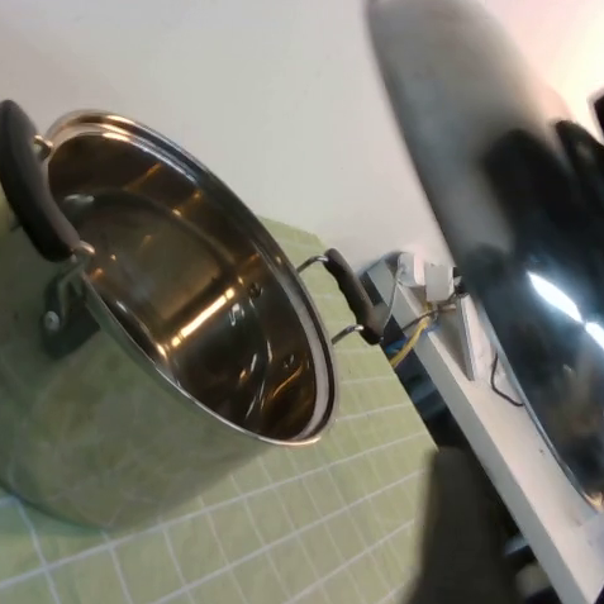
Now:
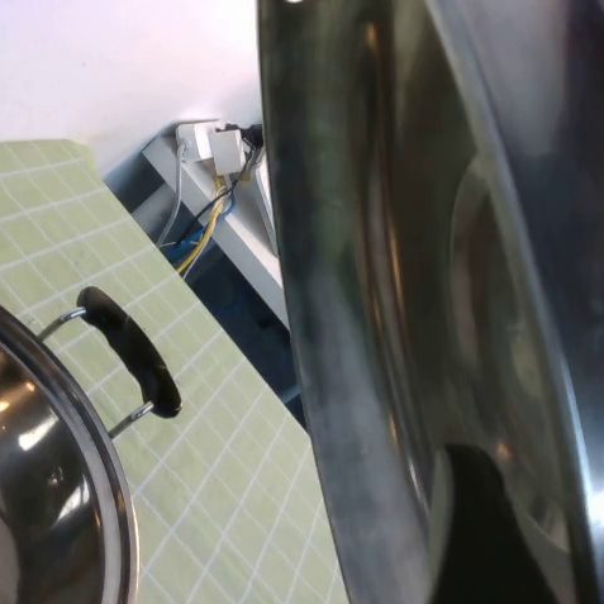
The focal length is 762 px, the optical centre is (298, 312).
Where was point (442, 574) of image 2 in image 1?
on the gripper
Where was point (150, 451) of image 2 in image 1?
[339, 455]
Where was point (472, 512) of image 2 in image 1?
on the gripper
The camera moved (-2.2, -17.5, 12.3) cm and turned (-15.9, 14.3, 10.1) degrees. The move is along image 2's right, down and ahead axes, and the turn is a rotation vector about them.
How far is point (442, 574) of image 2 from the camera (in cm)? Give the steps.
In image 1: it moves with the camera, so can't triangulate
Depth by eye ≈ 7.8 cm
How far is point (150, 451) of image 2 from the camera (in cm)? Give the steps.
In image 1: (339, 455)
Lens distortion: small
With the camera's turn undone = (339, 455) rotated by (15.9, -14.3, -10.1) degrees = (153, 250)
Shift in y = 250 − 451 = -201 px
Pixels from centre = 250 − 312 = -62 px
Depth = (focal length × move down − pixels from centre × move ahead) / shift = (762 × (-17.5) − (-62) × 12.3) / (-201) = (-13335 − (-762.6)) / (-201) = -12572.4 / (-201) = 62.5 cm
